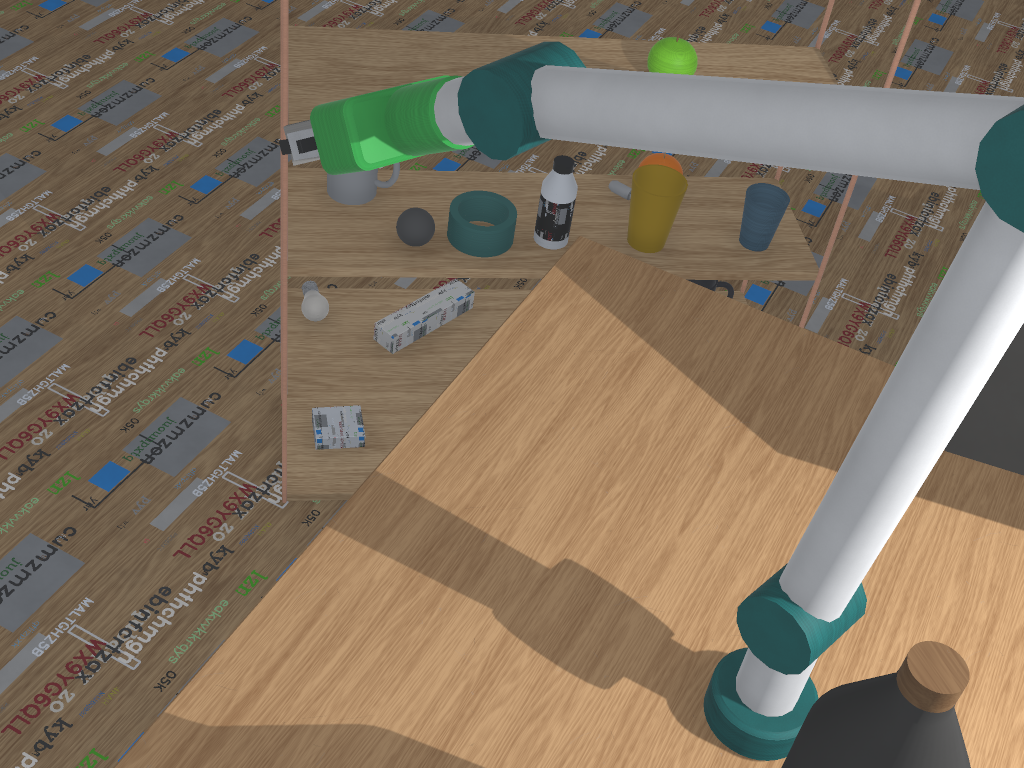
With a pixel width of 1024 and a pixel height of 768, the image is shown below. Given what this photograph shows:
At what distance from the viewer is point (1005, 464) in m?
1.011

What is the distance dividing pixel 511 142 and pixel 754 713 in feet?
1.408

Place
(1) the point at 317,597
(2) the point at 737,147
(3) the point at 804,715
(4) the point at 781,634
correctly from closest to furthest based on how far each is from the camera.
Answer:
(2) the point at 737,147 → (4) the point at 781,634 → (3) the point at 804,715 → (1) the point at 317,597

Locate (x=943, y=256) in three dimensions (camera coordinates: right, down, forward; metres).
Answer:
(0.962, -0.284, 2.969)

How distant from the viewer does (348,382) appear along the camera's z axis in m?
2.083

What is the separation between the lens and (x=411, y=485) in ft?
3.586

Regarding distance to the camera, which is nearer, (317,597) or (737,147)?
(737,147)

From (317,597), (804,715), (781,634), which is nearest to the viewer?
(781,634)

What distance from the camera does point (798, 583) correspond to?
0.841 meters

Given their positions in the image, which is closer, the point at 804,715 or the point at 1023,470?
the point at 804,715

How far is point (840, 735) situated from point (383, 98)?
20.86 inches

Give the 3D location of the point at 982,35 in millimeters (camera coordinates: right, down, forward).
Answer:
(1333, -987, 3772)

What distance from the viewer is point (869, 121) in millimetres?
658

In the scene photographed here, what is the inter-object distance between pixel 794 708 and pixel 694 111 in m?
0.442

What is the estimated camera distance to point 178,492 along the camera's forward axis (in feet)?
7.276

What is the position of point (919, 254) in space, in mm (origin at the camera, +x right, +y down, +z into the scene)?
(907, -288, 2963)

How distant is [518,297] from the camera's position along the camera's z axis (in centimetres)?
228.2

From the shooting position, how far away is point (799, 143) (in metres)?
0.687

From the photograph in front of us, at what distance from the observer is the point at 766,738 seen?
0.921 meters

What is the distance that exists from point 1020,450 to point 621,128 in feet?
1.436

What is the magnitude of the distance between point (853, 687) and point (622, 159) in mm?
2507

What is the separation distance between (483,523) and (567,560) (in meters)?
0.074

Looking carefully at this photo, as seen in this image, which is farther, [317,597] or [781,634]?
[317,597]
